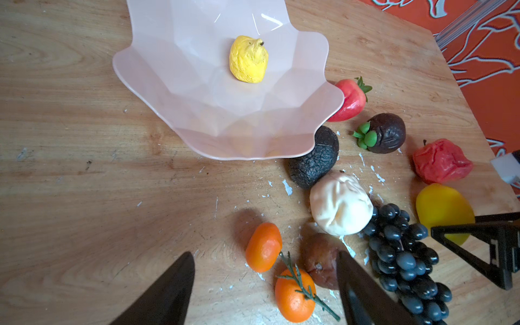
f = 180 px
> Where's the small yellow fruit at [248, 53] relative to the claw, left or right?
Left
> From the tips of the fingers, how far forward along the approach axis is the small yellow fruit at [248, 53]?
Approx. 20.1 cm
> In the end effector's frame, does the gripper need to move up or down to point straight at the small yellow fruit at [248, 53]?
Up
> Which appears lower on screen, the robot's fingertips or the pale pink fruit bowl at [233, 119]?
The robot's fingertips
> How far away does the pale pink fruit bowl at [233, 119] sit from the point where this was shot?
Approx. 23.7 cm
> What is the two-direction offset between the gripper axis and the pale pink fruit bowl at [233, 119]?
3.8 cm left and 2.3 cm up
